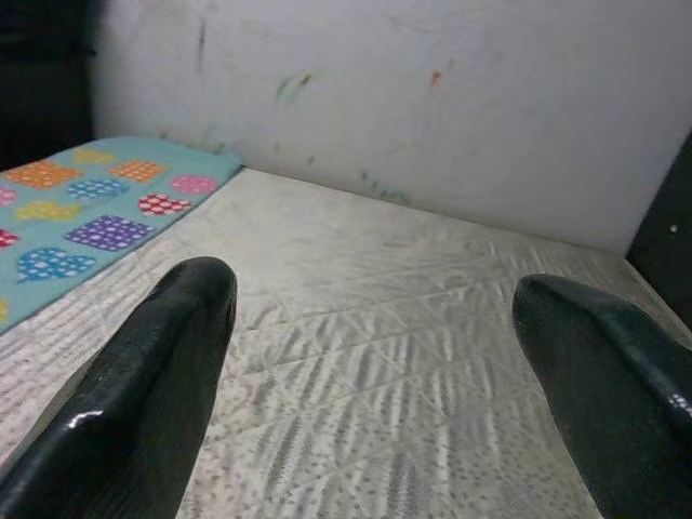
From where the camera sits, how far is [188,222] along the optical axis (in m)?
1.018

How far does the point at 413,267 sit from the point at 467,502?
0.566 m

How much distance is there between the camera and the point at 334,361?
2.273ft

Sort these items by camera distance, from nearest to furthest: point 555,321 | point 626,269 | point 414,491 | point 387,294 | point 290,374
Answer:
point 555,321, point 414,491, point 290,374, point 387,294, point 626,269

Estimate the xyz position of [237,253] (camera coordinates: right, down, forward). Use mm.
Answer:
(-241, -10, 929)

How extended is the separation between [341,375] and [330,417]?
8.5 cm

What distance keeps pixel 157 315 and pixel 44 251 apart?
91.4cm

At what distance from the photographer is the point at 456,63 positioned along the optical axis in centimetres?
121.3

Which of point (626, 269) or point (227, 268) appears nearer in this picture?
point (227, 268)

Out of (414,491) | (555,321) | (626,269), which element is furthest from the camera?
(626,269)

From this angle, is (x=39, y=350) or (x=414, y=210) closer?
(x=39, y=350)

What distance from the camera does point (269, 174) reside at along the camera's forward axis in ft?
4.548

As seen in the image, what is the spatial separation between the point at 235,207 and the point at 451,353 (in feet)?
2.197

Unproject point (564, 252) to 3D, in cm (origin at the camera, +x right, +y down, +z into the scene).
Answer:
(61.1, -1.7, 126.1)

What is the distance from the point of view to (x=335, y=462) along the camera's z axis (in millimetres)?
536

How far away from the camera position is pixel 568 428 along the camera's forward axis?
0.083 meters

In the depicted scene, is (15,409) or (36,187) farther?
(36,187)

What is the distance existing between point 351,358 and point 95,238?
0.581 meters

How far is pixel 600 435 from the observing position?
0.073 meters

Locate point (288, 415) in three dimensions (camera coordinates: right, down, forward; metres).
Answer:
(-0.085, 0.209, 0.585)

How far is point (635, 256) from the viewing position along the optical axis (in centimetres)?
125.4

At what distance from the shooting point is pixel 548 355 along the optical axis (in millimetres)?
88

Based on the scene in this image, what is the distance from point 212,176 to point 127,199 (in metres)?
0.268
